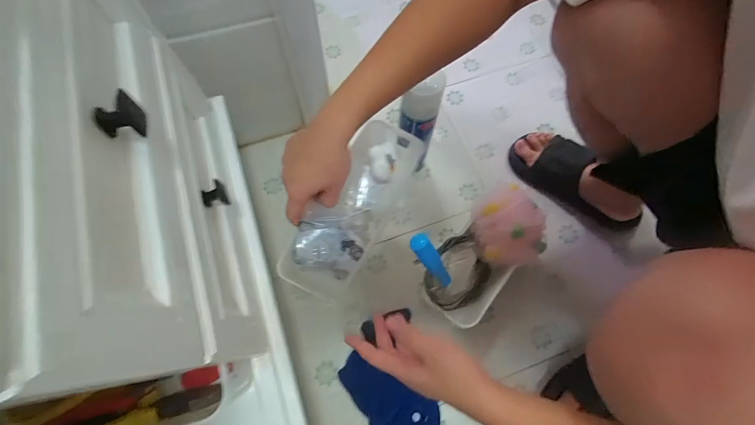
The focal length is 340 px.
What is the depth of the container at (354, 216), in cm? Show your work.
Edges: (395, 126), (304, 290)
True size ≈ 26.4 cm
Size in the image = √((395 - 304)² + (290 - 126)²) = 188 px
Distance from the camera = focal length × true size / size in the image = 340 × 26.4 / 188 = 47.7 cm
